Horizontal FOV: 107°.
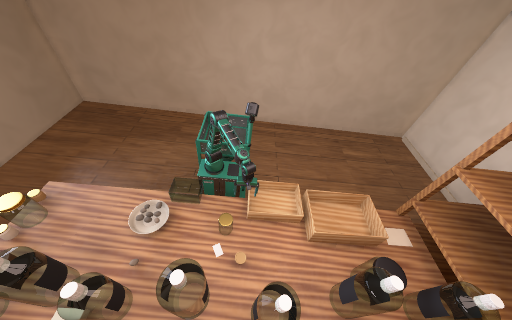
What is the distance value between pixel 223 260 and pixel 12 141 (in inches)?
130.81

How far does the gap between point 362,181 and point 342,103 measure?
1.42 metres

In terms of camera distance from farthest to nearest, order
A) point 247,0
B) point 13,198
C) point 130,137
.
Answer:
point 130,137 > point 247,0 > point 13,198

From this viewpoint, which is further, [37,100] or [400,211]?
[37,100]

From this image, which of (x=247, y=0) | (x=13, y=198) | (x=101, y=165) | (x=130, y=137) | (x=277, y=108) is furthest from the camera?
(x=277, y=108)

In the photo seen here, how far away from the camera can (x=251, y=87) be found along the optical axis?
325.4 centimetres

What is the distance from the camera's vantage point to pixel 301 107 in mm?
3508

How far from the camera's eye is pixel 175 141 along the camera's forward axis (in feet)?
10.10

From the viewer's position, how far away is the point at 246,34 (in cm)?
269.4

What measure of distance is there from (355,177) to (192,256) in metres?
2.67

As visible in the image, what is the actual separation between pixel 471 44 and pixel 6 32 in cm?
608.9

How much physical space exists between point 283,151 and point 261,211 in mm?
1823

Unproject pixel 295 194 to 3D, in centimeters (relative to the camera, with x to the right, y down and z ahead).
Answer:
(34.5, 30.2, 167.8)

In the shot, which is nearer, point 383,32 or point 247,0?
point 247,0

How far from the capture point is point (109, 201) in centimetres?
145.3

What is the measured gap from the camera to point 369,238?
1357 mm

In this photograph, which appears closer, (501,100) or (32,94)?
(501,100)

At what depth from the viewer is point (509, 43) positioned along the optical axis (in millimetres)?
2429

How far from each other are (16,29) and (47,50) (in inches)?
15.48

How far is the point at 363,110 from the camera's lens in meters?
3.52

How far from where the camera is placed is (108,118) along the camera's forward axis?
326.1cm

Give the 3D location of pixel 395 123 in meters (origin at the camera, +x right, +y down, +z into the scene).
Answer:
(2.697, -0.706, 3.711)

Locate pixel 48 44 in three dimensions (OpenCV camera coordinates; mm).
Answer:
(-3044, -1695, 2816)
